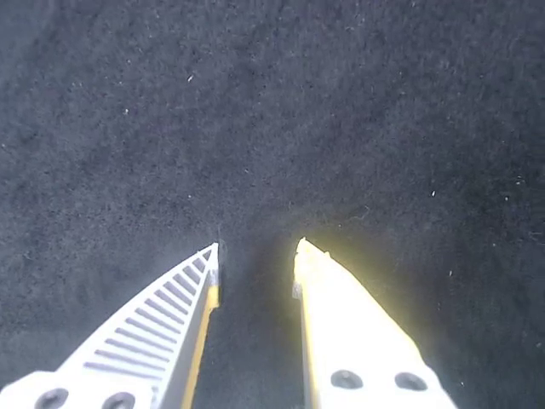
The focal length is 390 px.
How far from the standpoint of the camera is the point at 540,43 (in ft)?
0.481

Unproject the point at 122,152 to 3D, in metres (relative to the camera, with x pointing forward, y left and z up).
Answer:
(0.152, 0.055, 0.019)

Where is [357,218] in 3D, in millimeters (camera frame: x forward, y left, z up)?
(147, -36, -7)

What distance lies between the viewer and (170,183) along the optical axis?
151 millimetres

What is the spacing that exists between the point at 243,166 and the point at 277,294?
51mm

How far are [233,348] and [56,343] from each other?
69mm

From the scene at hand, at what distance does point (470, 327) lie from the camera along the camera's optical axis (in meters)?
0.145

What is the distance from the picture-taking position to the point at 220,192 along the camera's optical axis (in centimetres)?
15.0

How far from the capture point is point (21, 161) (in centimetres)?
15.4

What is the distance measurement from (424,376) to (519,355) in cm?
9.8

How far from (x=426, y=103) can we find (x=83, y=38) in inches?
5.35

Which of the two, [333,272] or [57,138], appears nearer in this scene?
[333,272]

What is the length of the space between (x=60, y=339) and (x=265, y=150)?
108 millimetres

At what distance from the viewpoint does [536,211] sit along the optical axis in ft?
0.475

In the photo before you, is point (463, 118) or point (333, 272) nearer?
point (333, 272)

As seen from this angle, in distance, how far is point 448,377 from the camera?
145mm

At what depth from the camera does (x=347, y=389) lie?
2.82 inches

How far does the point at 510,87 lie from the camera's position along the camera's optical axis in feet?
0.481

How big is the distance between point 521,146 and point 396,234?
57mm

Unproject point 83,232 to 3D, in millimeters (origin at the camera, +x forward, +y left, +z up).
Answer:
(152, 70, -13)

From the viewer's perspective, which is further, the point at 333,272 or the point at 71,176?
the point at 71,176
